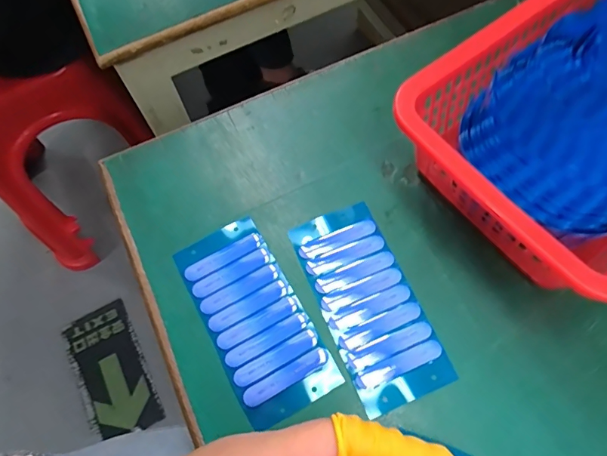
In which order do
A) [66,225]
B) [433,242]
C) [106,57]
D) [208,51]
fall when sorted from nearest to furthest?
[433,242], [106,57], [208,51], [66,225]

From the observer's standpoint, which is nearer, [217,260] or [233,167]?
[217,260]

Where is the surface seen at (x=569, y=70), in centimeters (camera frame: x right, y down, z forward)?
(15.6, -9.2, 26.3)

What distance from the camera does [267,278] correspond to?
0.277m

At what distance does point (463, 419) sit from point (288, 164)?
7.37 inches

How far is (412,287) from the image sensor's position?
0.878ft

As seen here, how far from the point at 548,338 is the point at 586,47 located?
174 mm

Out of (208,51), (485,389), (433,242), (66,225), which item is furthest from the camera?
(66,225)

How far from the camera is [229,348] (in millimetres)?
256

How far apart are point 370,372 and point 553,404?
0.099m

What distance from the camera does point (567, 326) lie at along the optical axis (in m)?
0.258

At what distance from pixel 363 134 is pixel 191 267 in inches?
5.81

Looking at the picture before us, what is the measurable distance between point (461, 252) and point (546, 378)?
0.083 metres

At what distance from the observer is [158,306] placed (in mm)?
271

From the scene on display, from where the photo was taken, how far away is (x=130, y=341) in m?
1.031

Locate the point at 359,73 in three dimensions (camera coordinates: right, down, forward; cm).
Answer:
(4.2, -11.6, 33.8)

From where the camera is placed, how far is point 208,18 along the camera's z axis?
14.98 inches

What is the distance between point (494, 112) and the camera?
25.2cm

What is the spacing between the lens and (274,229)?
0.947ft

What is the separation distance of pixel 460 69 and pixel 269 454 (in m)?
0.226

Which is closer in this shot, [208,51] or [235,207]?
[235,207]

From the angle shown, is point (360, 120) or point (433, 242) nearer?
point (433, 242)

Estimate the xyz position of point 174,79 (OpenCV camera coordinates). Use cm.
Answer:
(-12.2, -13.9, 42.3)
